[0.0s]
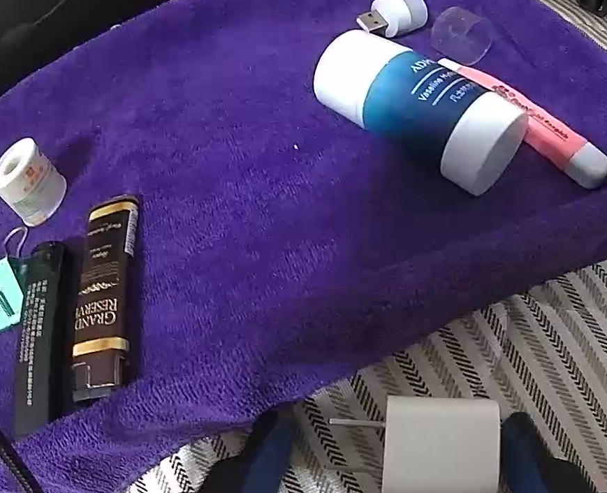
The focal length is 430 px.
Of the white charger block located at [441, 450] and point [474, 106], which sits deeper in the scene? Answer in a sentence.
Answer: Between the white charger block located at [441, 450] and point [474, 106], the more distant from the lens is point [474, 106].
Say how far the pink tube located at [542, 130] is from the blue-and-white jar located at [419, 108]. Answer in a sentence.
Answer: Measured in 3D, the distance from the pink tube located at [542, 130] to the blue-and-white jar located at [419, 108] is 5.6 cm.
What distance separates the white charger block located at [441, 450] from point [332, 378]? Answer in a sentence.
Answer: The straight-line distance between the white charger block located at [441, 450] and point [332, 378] is 3.8 cm.
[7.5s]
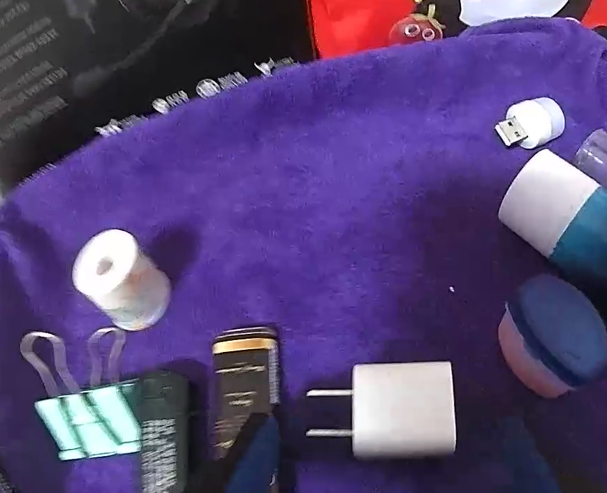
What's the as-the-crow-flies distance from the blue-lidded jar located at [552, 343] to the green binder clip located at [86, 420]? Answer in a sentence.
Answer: The segment joining the blue-lidded jar located at [552, 343] and the green binder clip located at [86, 420] has a length of 15.9 cm.
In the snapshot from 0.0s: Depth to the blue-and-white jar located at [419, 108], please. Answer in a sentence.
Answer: The z-distance from the camera to the blue-and-white jar located at [419, 108] is 13.2 cm.
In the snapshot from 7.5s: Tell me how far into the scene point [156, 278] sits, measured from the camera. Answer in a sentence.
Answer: Point [156, 278] sits 16.9 cm from the camera.
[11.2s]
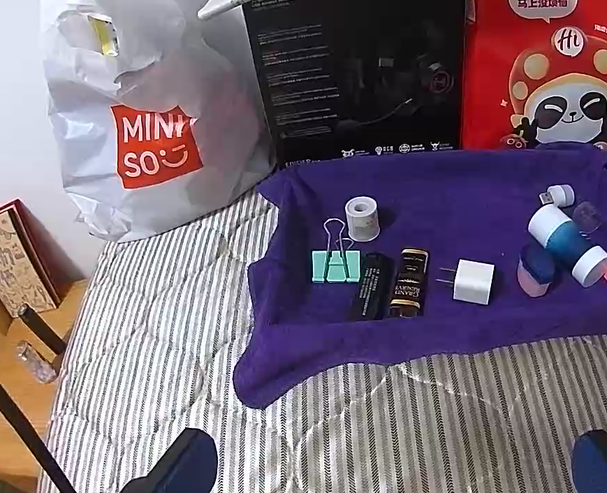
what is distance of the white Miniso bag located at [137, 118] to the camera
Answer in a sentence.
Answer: From the lens, the white Miniso bag located at [137, 118] is about 37.2 cm away.
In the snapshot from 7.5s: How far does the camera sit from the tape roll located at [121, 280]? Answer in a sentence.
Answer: The tape roll located at [121, 280] sits 14.9 cm from the camera.
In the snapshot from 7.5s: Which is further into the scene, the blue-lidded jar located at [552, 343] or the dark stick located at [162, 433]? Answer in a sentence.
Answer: Of the blue-lidded jar located at [552, 343] and the dark stick located at [162, 433], the one farther from the camera is the dark stick.
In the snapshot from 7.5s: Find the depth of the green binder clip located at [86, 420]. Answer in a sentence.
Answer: Along the camera's viewing axis, the green binder clip located at [86, 420] is 13.5 cm out.
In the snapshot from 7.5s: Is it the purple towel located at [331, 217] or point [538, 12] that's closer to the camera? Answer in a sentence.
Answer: The purple towel located at [331, 217] and point [538, 12] differ in depth, and the closer of them is the purple towel located at [331, 217].
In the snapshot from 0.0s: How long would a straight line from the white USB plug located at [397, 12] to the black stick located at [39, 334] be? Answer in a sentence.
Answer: A straight line from the white USB plug located at [397, 12] to the black stick located at [39, 334] would be 21.1 cm long.
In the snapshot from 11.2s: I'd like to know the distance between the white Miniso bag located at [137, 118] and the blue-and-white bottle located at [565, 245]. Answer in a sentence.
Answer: Measured in 3D, the distance from the white Miniso bag located at [137, 118] to the blue-and-white bottle located at [565, 245] is 39.6 cm.
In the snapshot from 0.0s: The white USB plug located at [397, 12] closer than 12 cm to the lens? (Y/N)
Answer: N
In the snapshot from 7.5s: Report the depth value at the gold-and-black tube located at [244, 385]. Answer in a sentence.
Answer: The photo places the gold-and-black tube located at [244, 385] at a depth of 13.7 cm.
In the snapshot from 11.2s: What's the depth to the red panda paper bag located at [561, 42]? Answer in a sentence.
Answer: The red panda paper bag located at [561, 42] has a depth from the camera of 34.1 cm.
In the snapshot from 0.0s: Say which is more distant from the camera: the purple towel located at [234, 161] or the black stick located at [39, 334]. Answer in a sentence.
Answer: Checking the purple towel located at [234, 161] against the black stick located at [39, 334], the farther from the camera turns out to be the purple towel.
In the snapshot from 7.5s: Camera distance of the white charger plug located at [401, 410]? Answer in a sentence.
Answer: The photo places the white charger plug located at [401, 410] at a depth of 10.7 cm.
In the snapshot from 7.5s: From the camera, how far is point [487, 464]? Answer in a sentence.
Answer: The distance from the camera to point [487, 464] is 11.4 cm.
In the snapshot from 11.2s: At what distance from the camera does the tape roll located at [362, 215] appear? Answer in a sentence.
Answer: The range from the camera to the tape roll located at [362, 215] is 37.6 cm.
